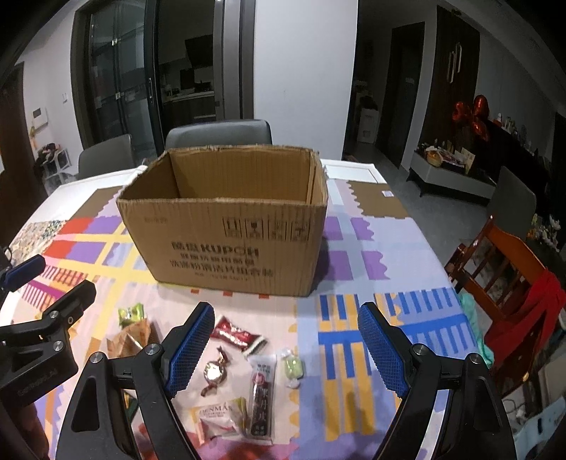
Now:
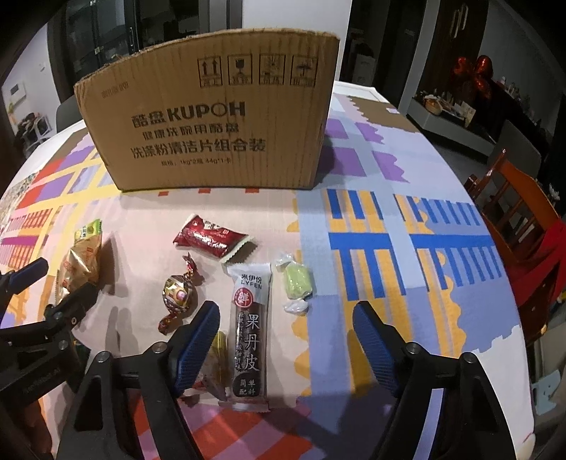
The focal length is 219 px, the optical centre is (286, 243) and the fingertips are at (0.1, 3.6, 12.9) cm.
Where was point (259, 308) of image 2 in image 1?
[268, 385]
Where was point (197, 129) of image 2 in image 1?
[224, 259]
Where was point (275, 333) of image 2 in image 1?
[277, 400]
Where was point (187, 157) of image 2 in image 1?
[215, 274]
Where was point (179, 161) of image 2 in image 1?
[209, 274]
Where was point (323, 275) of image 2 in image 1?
[311, 363]
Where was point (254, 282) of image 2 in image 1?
[265, 369]
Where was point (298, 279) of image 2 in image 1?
[294, 366]
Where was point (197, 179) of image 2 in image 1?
[222, 286]
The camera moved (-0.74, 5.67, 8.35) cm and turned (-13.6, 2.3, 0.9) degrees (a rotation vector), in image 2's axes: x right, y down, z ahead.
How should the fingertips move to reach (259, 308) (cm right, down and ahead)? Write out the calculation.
Same point in image 1: (268, 385)
Lens distortion: too large to triangulate
Estimated depth ~ 14.1 cm
Right of the camera ~ -1.8 cm
Down from the camera ~ 4.4 cm
Offset = (right, down, depth) - fingertips = (-1.8, 4.4, 14.1) - (0.1, 3.6, 12.9) = (-1.9, 0.8, 1.2) cm
Between the fingers? maybe
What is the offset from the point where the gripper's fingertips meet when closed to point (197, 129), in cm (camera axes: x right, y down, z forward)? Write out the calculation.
Same point in image 1: (224, 259)
Lens distortion: too large to triangulate
Estimated depth ~ 15.0 cm
Right of the camera ~ -7.2 cm
Down from the camera ~ -9.3 cm
Offset = (right, down, depth) - fingertips = (-7.2, -9.3, 15.0) - (0.1, 3.6, 12.9) = (-7.3, -12.9, 2.1) cm
Between the fingers? no
